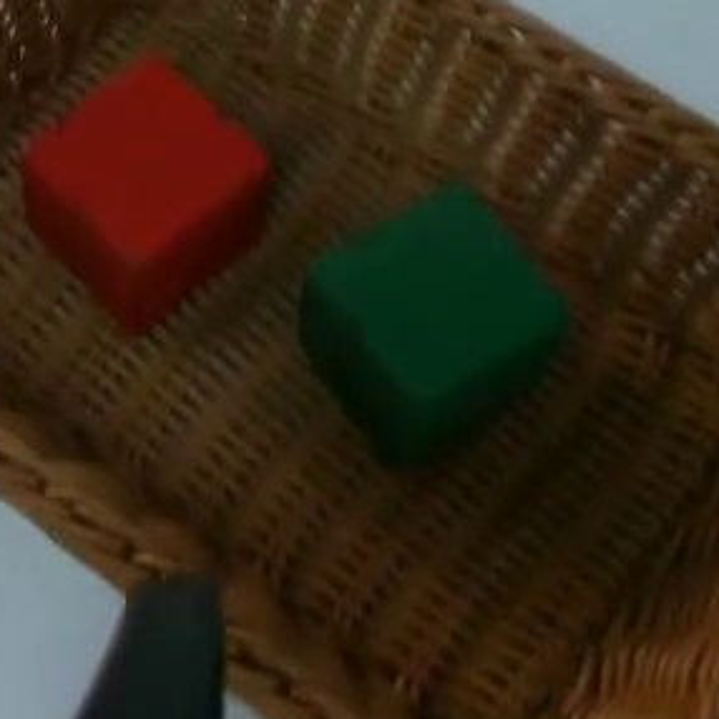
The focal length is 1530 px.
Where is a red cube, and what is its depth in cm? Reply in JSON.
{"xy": [147, 184], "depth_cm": 40.4}
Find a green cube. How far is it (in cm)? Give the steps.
Location: (431, 320)
Edge pixels: (334, 395), (520, 245)
Size in the image = sqrt((520 - 334)^2 + (395 - 245)^2) = 239 px
True size: about 6.5 cm
Depth = focal length * true size / size in the image = 1530 * 6.5 / 239 = 41.6 cm
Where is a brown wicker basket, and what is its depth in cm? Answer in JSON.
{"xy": [559, 624], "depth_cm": 40.5}
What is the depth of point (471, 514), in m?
0.42
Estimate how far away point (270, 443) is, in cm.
42.7
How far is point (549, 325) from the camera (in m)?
0.39
